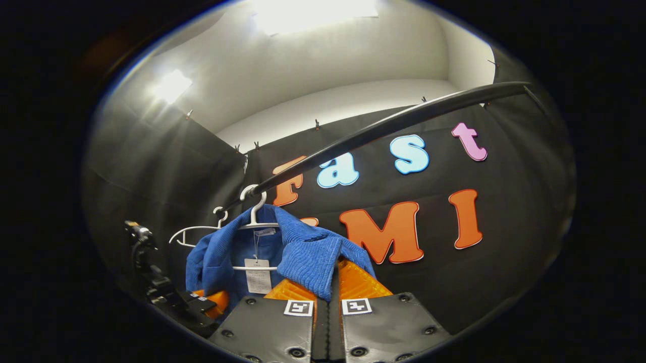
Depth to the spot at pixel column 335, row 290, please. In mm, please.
80 millimeters
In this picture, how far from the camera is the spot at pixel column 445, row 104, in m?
0.108 meters
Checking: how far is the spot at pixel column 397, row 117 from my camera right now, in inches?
5.5 inches
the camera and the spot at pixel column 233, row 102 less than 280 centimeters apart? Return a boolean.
True
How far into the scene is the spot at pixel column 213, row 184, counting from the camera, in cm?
86.8 centimeters
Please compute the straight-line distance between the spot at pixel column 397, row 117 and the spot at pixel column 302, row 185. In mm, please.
790 millimeters
